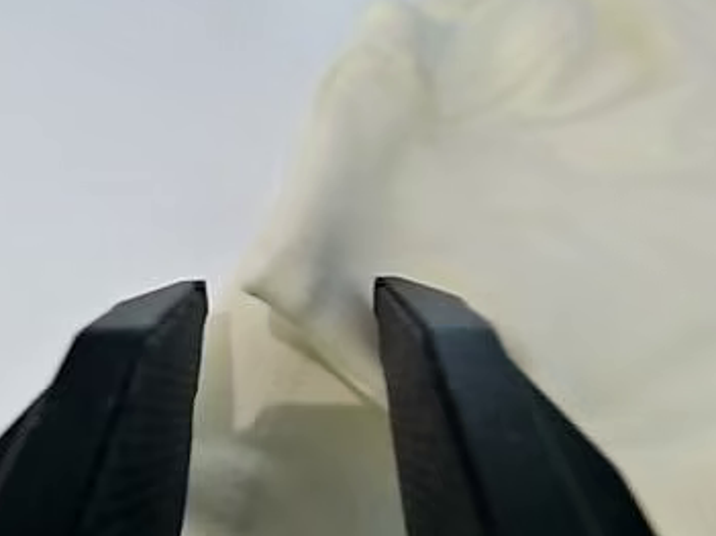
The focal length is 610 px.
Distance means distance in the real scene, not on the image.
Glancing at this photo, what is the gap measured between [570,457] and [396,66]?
5.15 inches

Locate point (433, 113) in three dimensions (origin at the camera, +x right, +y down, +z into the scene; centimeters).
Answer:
(2.0, -4.2, 16.8)

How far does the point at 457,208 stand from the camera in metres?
0.147

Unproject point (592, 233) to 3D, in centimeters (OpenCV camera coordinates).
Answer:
(5.6, -0.8, 15.0)

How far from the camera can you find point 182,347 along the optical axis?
8.1 centimetres

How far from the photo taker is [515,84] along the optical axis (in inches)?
7.13

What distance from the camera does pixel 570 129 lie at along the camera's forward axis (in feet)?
0.571

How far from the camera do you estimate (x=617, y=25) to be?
0.668 feet

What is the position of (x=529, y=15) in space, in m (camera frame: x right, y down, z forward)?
(0.054, -0.079, 0.198)

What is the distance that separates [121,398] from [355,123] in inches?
4.02

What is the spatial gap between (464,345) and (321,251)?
5.0 cm

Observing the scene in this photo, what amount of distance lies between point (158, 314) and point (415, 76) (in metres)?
0.117

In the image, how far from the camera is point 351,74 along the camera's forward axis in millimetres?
163

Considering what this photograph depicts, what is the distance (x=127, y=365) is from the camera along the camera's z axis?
0.222ft

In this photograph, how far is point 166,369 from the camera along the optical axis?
0.247 ft

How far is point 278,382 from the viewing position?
0.107m
